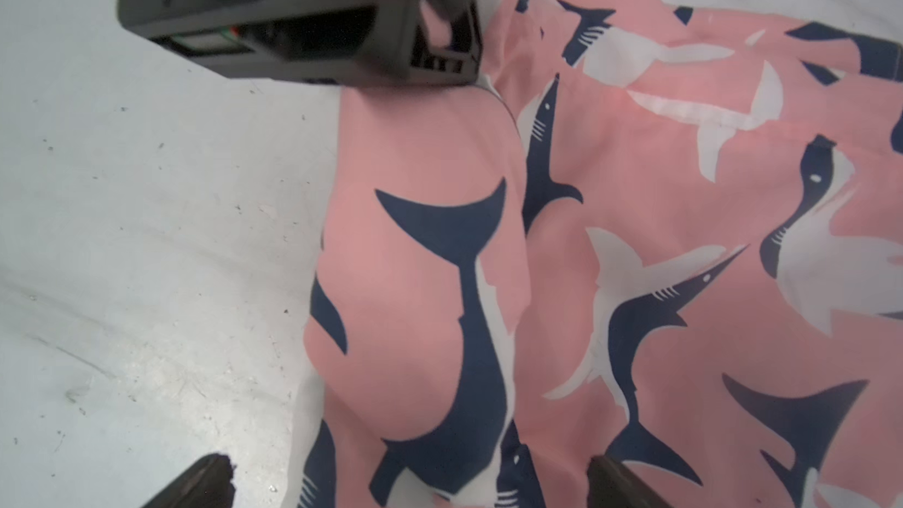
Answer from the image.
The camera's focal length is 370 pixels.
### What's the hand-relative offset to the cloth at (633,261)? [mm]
Right by 116 millimeters; up by 2 millimeters; forward by 115 millimeters

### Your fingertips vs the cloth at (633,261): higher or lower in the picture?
Lower

